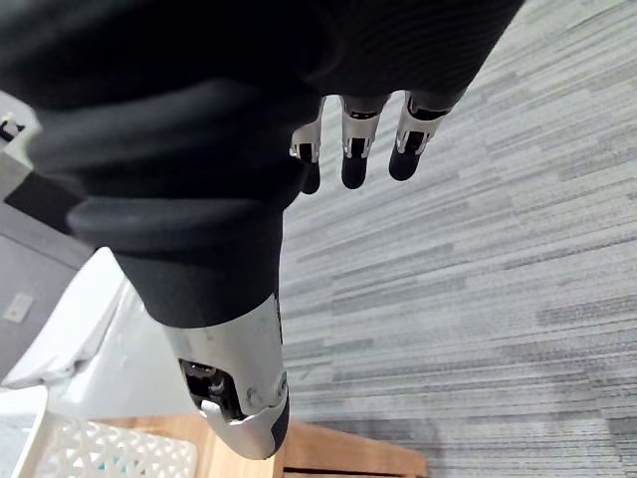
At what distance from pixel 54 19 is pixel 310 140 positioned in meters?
0.101

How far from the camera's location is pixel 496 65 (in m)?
1.054

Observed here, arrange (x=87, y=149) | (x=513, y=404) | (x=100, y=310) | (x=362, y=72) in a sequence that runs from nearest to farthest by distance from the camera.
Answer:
(x=87, y=149) < (x=362, y=72) < (x=513, y=404) < (x=100, y=310)

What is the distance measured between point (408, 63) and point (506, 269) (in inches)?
28.39

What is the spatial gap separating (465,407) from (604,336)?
0.893 ft

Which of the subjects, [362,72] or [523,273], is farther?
[523,273]

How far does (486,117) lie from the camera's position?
933 mm

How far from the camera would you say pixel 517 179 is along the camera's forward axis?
75.3 centimetres

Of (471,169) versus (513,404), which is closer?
(513,404)

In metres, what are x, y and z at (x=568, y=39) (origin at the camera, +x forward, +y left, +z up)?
(0.937, -0.821, 0.671)

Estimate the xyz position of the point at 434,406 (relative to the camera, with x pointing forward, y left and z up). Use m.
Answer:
(0.600, -0.246, -0.314)

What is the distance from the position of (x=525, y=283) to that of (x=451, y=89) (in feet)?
2.247

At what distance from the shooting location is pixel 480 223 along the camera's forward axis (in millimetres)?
743

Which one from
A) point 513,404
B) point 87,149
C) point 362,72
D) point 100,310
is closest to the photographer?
point 87,149

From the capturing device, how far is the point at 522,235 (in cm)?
67.5

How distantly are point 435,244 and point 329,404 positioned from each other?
0.477 metres

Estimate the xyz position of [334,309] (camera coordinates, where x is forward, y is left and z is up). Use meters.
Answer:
(0.838, -0.067, -0.166)

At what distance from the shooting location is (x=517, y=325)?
23.52 inches

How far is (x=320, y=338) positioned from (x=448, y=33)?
80.3 cm

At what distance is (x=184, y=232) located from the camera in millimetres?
50

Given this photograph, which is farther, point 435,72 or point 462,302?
point 462,302

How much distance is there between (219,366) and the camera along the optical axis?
0.068 m

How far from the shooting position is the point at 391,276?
799mm
